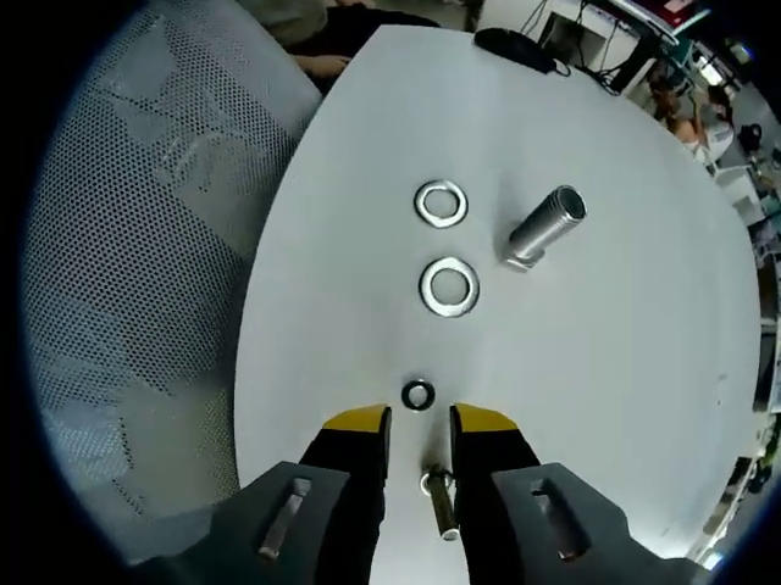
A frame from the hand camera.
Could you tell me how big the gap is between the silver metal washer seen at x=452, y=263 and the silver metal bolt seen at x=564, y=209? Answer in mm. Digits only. 19
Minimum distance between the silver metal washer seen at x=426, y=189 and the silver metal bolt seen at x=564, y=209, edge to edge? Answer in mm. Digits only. 32
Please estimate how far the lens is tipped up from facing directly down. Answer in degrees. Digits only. 10
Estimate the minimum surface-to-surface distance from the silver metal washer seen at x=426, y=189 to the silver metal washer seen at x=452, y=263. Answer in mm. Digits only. 20
